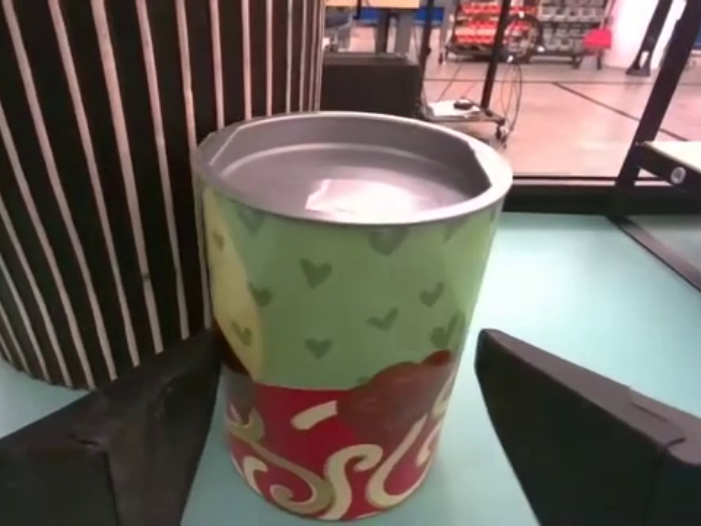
How far from the tips of my gripper is the green can at (323, 403)? Answer: approx. 0.023 m
